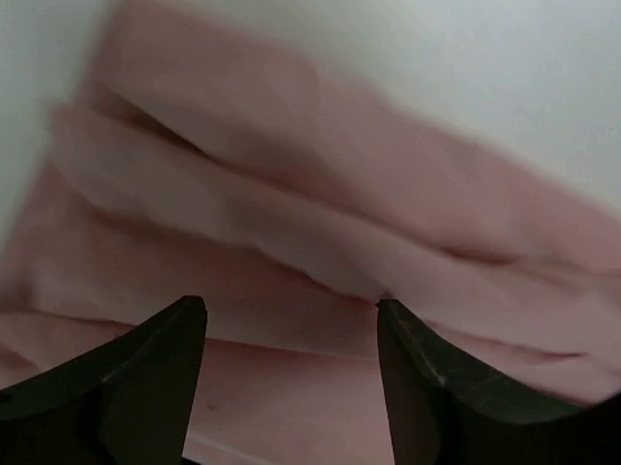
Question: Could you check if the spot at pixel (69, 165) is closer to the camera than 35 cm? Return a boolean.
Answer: True

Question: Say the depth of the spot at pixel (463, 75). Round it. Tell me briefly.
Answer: 16 cm.

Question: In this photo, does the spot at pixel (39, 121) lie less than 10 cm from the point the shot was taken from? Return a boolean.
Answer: False

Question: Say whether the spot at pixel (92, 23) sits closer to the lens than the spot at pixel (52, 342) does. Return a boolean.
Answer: True

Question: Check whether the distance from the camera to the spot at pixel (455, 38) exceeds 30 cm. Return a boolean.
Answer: False

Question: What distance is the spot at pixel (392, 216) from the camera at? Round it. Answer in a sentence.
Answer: It's roughly 16 cm from the lens.

